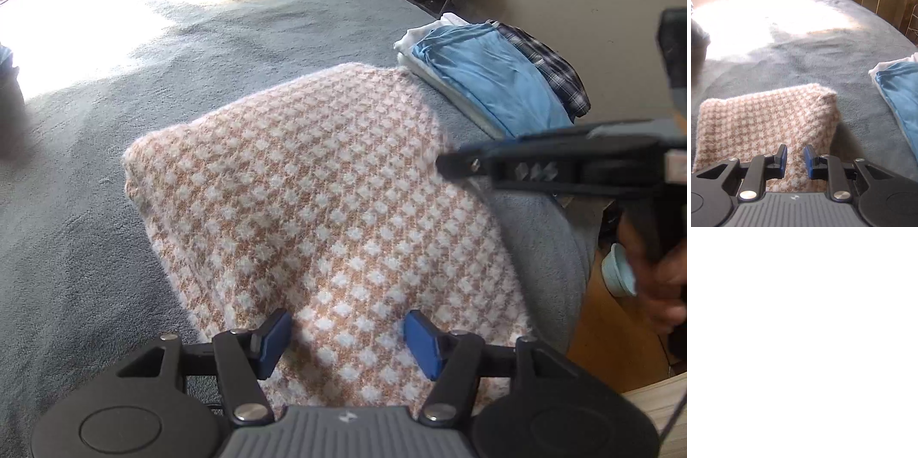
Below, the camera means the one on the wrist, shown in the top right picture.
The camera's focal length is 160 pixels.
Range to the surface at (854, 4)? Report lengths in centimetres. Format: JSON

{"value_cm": 72.1}

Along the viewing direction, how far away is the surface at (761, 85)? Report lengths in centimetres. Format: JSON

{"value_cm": 31.5}

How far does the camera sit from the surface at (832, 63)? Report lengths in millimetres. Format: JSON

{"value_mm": 365}

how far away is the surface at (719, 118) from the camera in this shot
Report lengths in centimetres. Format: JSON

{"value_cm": 21.4}

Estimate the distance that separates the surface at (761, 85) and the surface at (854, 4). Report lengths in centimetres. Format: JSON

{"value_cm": 78.9}

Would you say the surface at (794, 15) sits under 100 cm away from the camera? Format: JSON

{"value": true}

